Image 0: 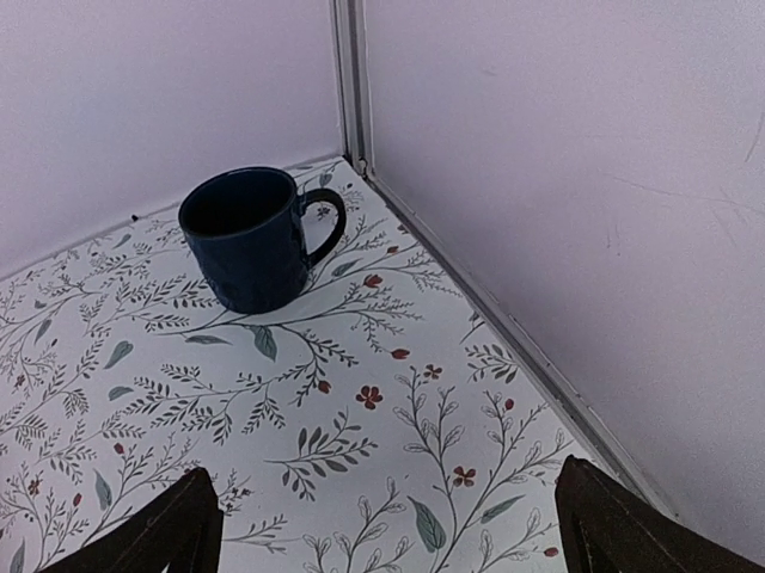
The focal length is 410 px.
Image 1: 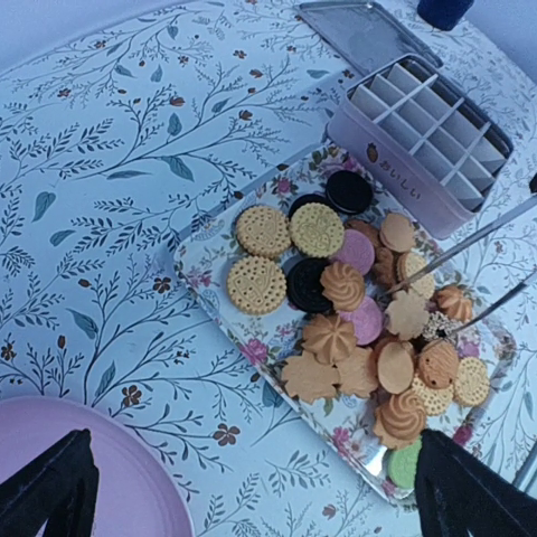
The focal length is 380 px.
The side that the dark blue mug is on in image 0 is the left.
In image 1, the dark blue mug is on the right.
